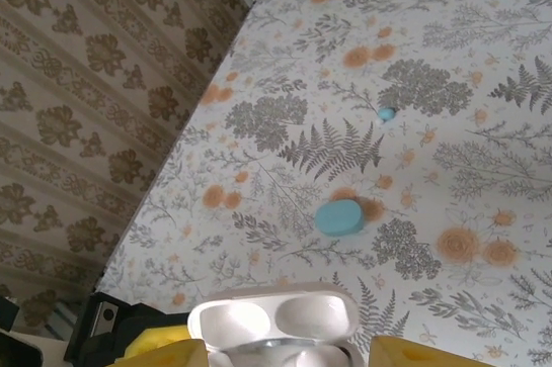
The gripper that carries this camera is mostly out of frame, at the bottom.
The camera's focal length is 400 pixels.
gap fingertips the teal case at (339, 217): 39.0 cm
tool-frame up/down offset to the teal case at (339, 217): 14.4 cm down
